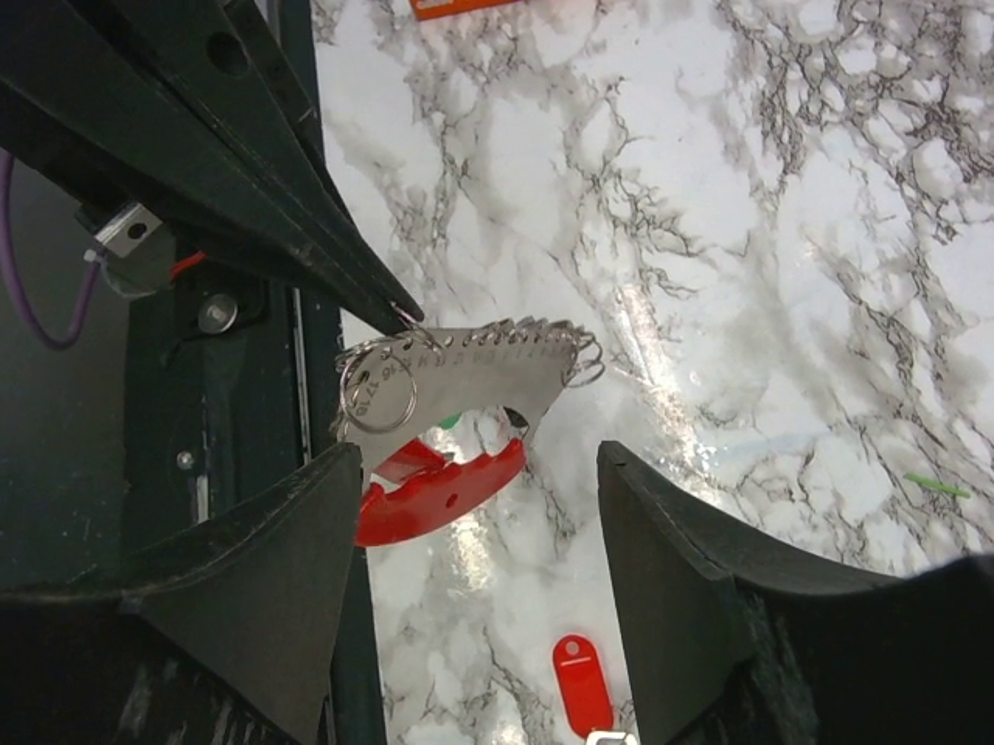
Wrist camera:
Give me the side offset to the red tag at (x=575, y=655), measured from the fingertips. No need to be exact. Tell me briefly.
For the red tag at (x=575, y=655): 4 centimetres right.
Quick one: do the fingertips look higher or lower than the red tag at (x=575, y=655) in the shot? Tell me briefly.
In the shot, the fingertips appear higher than the red tag at (x=575, y=655).
